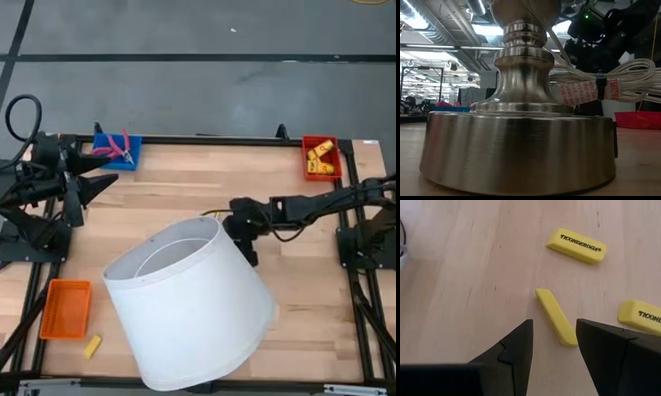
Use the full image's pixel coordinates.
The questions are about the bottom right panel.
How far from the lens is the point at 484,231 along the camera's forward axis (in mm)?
195

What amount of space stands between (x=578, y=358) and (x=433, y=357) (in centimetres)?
12.4

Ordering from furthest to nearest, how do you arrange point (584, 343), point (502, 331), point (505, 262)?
point (505, 262)
point (502, 331)
point (584, 343)

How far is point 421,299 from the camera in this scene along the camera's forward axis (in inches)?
6.87

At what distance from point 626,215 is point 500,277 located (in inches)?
6.08

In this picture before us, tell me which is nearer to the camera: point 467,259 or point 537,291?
point 537,291

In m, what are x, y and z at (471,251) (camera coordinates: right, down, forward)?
(-0.061, -0.049, 0.188)

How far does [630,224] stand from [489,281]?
0.16 meters

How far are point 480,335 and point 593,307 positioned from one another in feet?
0.35

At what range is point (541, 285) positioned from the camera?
0.560ft

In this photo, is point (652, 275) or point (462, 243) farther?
point (462, 243)

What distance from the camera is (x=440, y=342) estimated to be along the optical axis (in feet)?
0.53

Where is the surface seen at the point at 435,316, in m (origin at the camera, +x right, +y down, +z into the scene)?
(-0.088, 0.017, 0.168)

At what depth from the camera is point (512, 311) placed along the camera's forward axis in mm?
165

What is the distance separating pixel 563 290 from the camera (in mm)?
168

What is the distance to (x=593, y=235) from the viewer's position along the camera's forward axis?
7.27 inches

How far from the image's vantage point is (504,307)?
167mm

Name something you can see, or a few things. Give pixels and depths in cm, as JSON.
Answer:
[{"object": "thin yellow stick", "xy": [555, 316], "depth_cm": 15.1}]
